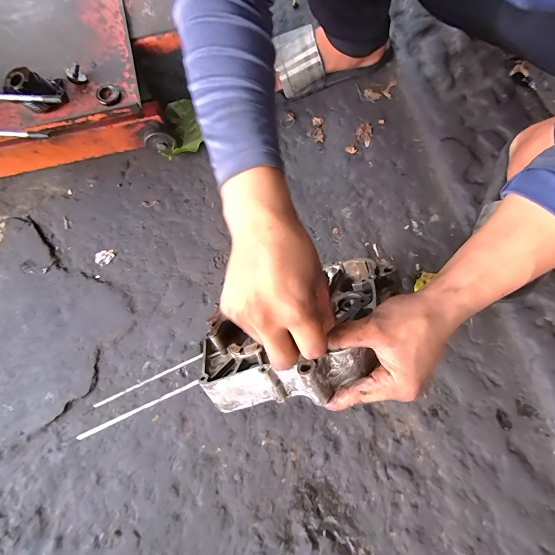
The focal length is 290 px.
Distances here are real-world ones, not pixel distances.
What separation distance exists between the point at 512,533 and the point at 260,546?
0.33 meters

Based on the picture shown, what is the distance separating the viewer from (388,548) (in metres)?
0.39

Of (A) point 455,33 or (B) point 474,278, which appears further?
(A) point 455,33

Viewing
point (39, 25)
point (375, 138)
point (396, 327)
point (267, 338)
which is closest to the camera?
point (267, 338)

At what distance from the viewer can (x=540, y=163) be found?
0.893ft

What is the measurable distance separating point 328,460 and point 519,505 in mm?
252

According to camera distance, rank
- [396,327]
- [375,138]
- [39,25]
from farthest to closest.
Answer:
[375,138] → [39,25] → [396,327]

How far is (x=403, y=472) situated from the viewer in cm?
40.8

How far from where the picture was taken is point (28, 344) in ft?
1.47

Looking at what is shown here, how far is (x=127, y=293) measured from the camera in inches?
18.35

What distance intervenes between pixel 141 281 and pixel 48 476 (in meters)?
0.30

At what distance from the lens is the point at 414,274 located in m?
0.47

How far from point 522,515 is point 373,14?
2.333ft

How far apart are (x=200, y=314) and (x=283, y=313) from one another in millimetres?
289

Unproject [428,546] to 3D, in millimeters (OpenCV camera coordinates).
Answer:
(200, 358, 389)

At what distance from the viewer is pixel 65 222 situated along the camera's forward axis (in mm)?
491

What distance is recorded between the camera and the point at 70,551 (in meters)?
0.39

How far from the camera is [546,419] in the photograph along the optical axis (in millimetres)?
405

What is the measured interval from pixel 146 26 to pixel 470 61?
1.718 ft

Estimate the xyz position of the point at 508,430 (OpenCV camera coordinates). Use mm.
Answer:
(320, 212, 406)

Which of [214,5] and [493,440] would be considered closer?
[214,5]

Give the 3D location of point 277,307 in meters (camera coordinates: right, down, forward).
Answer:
(0.000, 0.020, 0.197)

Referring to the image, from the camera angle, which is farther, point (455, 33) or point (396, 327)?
point (455, 33)
